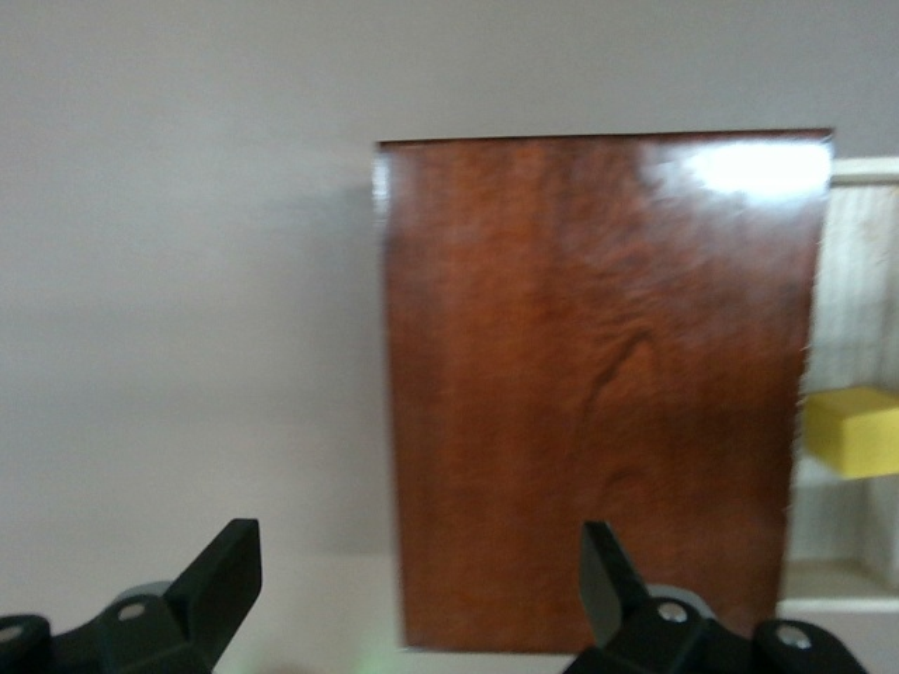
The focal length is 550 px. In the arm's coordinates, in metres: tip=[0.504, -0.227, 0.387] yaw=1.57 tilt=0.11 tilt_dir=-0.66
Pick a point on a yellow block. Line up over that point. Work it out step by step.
Yellow block: pixel (850, 421)
Where the gripper would land: (456, 392)
Error right in the picture ≈ 0.271 m
Error up in the picture ≈ -0.036 m
Picture right, in the arm's axes = (cos(yaw), sin(yaw)) = (cos(1.57), sin(1.57)) = (0.001, 1.000)
Picture up, in the arm's axes = (-sin(yaw), cos(yaw)) = (-1.000, 0.001)
Move = error right × picture right + error up × picture up = 0.271 × (0.001, 1.000) + (-0.036) × (-1.000, 0.001) = (0.036, 0.271) m
Goal = tip + move = (0.504, -0.227) + (0.036, 0.271) = (0.540, 0.044) m
Length of the move = √(0.036² + 0.271²) = 0.273 m
Already lined up (within 0.02 m)? 0.273 ≥ 0.02, so no
